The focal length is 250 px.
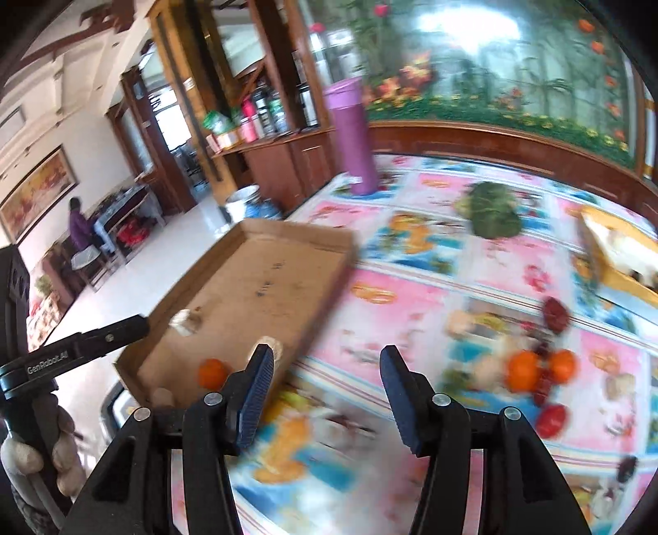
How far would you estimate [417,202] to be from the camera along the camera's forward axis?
1.286ft

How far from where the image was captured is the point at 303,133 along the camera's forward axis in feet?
4.288

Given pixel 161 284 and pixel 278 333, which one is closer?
pixel 278 333

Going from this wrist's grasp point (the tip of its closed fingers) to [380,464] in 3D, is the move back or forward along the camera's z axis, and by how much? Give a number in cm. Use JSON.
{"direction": "forward", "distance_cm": 2.2}

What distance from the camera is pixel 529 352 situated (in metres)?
0.152

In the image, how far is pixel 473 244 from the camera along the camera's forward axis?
290 mm

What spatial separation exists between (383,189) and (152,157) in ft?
12.153

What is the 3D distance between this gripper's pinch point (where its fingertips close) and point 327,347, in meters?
0.115

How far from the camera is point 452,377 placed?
18.5 cm

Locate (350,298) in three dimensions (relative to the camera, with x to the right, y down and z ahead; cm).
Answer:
(2.8, 1.6, 27.9)

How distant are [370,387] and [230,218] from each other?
2453mm

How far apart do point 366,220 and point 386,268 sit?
0.120 metres

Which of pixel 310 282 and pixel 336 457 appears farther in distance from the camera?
pixel 310 282

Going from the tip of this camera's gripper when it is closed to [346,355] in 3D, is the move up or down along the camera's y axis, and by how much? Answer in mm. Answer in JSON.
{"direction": "down", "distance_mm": 30}

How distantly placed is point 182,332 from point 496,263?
398 mm

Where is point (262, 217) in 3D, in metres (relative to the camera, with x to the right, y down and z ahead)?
(-0.416, -0.444, 1.600)

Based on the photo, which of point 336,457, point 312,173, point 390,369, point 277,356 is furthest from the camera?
point 312,173

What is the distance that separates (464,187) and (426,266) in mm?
233

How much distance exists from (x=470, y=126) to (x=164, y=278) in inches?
99.97

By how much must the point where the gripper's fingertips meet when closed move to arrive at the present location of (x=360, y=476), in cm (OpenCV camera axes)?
(2.5, 10.7, 1.8)

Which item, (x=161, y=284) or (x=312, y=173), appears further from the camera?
(x=161, y=284)

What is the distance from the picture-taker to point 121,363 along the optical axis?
0.232 metres

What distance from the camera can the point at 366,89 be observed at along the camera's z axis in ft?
3.353

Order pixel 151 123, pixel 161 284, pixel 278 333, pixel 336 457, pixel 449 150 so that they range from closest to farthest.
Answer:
pixel 336 457 → pixel 278 333 → pixel 449 150 → pixel 161 284 → pixel 151 123

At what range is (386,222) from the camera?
36.9 centimetres

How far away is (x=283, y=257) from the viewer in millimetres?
347

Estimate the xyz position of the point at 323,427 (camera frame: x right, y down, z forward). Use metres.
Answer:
(-0.002, 0.118, 0.183)
